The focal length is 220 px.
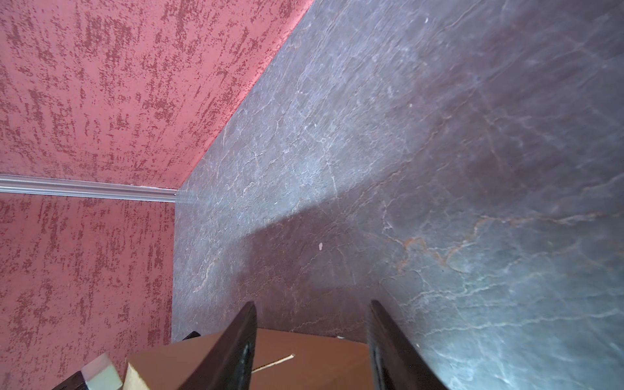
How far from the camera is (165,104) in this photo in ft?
1.411

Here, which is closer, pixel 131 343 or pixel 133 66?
pixel 133 66

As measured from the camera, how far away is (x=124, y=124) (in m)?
0.460

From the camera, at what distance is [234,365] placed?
7.0cm

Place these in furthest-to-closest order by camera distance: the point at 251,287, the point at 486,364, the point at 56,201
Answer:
the point at 56,201 > the point at 251,287 > the point at 486,364

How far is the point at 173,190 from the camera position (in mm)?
800

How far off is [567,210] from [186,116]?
55.6 cm

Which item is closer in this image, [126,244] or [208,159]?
[208,159]

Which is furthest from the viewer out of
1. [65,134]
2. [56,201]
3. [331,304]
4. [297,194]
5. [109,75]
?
[56,201]

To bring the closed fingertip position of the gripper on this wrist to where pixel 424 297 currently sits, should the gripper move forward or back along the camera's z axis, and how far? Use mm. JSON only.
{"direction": "forward", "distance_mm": 62}

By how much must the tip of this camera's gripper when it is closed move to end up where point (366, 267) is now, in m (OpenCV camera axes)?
(0.052, 0.014, 0.098)

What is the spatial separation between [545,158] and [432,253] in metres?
0.080

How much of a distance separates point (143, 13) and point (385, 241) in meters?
0.392

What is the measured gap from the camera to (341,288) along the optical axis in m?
0.209

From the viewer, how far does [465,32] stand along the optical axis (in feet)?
0.498

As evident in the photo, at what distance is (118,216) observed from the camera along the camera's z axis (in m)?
0.694

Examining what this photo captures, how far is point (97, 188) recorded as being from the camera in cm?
66.4

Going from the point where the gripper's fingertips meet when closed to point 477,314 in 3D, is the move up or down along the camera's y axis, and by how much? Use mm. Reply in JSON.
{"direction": "down", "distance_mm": 21}

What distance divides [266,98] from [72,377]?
0.370 m

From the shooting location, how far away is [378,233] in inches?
7.33

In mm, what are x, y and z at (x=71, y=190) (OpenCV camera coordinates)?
(-681, 3, 629)

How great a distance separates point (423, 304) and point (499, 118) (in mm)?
125

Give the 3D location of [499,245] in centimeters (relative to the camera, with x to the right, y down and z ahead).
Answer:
(11.3, 3.1, 12.9)

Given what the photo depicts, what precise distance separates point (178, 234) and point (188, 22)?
21.94 inches

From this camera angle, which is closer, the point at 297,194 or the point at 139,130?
the point at 297,194

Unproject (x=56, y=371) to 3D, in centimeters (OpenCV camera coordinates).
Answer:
(-60.6, 41.1, 52.6)

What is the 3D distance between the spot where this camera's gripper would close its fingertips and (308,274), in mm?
155
